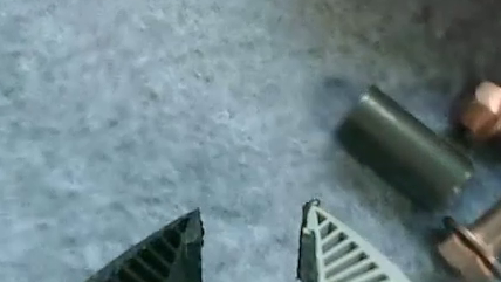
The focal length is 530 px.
Planning a pinch grasp: is the loose sleeve at (x=404, y=146) narrower than the 0.29 in finger gap? Yes or no?
No.

How much distance separates the camera from the loose sleeve at (x=404, y=146)? No need to be exact.
5 in.

